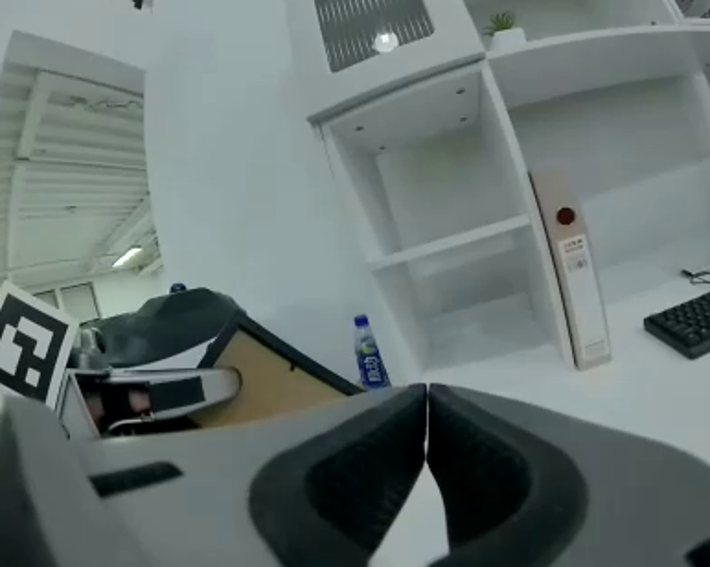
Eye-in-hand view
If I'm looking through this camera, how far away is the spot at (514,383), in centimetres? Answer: Approx. 38.6 centimetres.
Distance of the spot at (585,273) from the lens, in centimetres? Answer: Approx. 30.3 centimetres.
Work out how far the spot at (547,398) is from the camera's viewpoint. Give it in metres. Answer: Approx. 0.321 metres.
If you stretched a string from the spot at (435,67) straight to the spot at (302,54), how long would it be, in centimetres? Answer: Approx. 23.9 centimetres.
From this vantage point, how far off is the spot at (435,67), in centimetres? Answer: Approx. 32.5 centimetres.
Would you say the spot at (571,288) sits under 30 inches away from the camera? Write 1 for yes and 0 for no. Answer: 1
